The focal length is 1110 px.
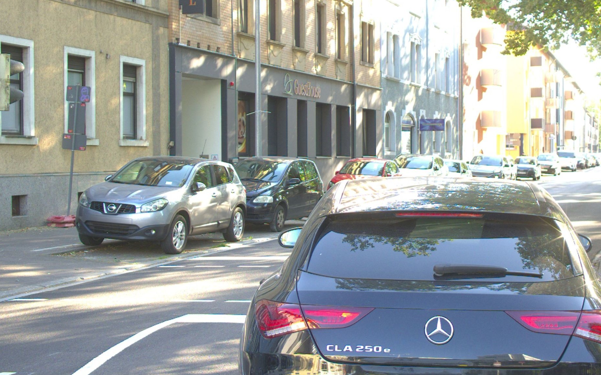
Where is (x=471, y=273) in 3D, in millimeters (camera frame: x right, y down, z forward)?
(698, 350, 4549)

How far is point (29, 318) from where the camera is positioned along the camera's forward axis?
11563mm

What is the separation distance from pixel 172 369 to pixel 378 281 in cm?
405

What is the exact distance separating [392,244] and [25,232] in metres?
17.9

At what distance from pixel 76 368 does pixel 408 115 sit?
147ft

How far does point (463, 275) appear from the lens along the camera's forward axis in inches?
174

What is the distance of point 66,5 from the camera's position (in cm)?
2374

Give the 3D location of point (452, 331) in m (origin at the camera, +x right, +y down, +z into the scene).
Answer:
(0.59, 0.56, 4.34)

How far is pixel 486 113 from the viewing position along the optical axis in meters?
72.6

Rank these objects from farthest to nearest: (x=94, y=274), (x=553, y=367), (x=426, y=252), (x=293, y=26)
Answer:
(x=293, y=26) > (x=94, y=274) > (x=426, y=252) > (x=553, y=367)

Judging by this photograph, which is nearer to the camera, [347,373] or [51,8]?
[347,373]

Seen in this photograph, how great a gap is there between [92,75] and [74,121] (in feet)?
5.18

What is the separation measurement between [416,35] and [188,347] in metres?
46.0

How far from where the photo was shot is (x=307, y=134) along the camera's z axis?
129ft

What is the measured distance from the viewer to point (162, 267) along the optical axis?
56.0 feet

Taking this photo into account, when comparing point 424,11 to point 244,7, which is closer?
point 244,7

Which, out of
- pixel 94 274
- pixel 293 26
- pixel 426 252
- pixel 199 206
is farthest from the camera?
pixel 293 26

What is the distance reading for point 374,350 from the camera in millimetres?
4347

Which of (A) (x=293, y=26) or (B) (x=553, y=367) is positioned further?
(A) (x=293, y=26)

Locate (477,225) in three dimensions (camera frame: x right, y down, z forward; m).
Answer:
(0.76, 0.16, 4.76)

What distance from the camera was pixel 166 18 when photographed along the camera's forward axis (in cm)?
2816

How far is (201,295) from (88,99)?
1116 cm

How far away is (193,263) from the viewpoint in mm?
17307
